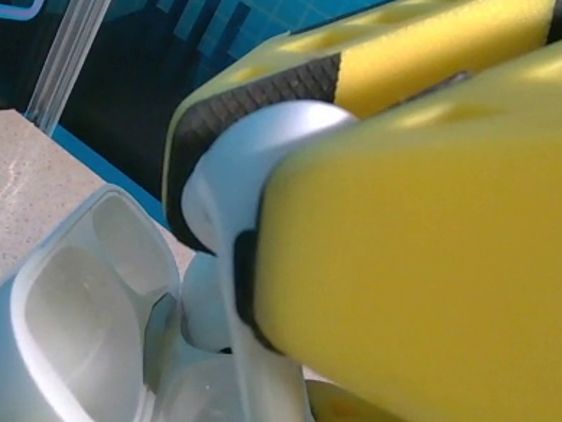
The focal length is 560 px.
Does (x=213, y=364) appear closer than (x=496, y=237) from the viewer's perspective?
No

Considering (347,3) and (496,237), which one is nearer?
(496,237)

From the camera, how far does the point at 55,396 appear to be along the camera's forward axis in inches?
1.90

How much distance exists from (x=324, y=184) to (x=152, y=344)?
0.045m

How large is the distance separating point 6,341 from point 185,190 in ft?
0.074

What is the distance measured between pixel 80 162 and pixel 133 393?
30.41 inches

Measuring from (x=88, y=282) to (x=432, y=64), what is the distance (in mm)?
52

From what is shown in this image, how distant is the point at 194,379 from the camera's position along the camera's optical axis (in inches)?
2.84

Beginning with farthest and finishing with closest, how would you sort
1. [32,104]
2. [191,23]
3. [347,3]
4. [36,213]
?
[32,104] > [191,23] > [347,3] > [36,213]

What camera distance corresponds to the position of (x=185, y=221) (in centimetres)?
6.0

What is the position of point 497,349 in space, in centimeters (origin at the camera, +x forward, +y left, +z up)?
(4.0, -1.4, -0.9)

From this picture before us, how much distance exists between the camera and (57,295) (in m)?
0.061

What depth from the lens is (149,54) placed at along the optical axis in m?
0.793

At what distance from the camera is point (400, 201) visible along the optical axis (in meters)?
0.039

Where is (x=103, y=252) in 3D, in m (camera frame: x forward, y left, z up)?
(0.077, 0.025, -0.006)

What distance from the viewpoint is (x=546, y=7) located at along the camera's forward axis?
0.084 meters

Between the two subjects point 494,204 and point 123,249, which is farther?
point 123,249

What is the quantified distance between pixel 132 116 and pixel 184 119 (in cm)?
80.3

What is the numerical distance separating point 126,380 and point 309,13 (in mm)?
706

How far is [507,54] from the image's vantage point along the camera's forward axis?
0.082 meters

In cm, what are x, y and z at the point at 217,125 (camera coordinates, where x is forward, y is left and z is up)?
(5.9, 0.7, 0.9)

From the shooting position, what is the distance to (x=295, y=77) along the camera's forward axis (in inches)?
2.56

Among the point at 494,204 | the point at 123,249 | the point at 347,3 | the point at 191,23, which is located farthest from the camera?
the point at 191,23
